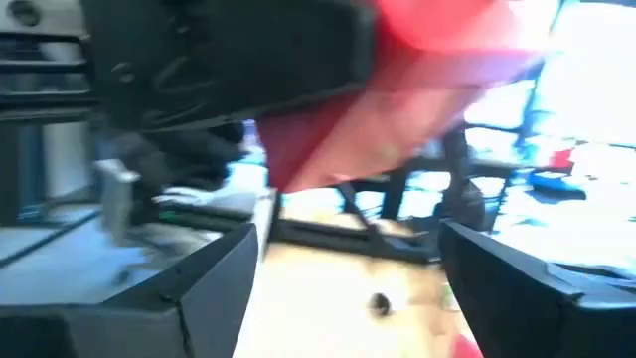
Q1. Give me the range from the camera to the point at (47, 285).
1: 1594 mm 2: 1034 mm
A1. 1

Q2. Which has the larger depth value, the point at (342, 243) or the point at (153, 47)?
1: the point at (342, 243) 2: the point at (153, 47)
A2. 1

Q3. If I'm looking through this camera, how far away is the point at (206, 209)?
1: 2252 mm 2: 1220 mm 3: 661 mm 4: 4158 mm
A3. 3

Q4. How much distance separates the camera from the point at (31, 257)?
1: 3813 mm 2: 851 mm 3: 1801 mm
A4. 3

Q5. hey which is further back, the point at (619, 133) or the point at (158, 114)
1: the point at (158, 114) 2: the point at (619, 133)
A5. 2

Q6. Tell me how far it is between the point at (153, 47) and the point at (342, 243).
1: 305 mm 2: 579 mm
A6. 2

